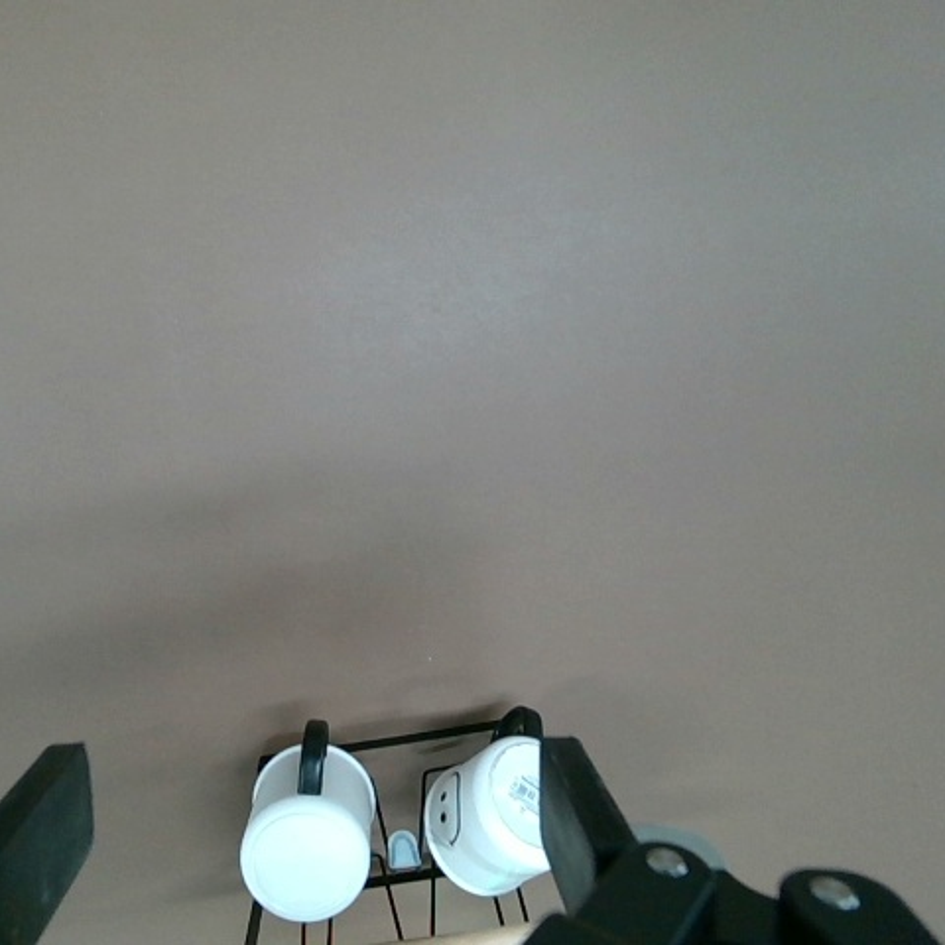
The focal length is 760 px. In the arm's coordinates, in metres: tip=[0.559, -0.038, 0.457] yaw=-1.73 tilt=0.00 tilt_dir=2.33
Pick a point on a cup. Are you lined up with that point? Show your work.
Cup: pixel (308, 835)
Going straight down, the gripper lands at: (349, 482)
Error right in the image ≈ -0.027 m
Error up in the image ≈ -0.214 m
Image right, in the arm's axes = (cos(yaw), sin(yaw)) = (cos(-1.73), sin(-1.73)) = (-0.159, -0.987)
Image up, in the arm's axes = (-sin(yaw), cos(yaw)) = (0.987, -0.159)
Move = error right · image right + error up · image up = -0.027 · (-0.159, -0.987) + (-0.214) · (0.987, -0.159) = (-0.207, 0.061) m
Goal = tip + move = (0.559, -0.038) + (-0.207, 0.061) = (0.352, 0.023) m
Length of the move = √((-0.207)² + 0.061²) = 0.216 m
Lined up (within 0.02 m)? 0.216 ≥ 0.02, so no
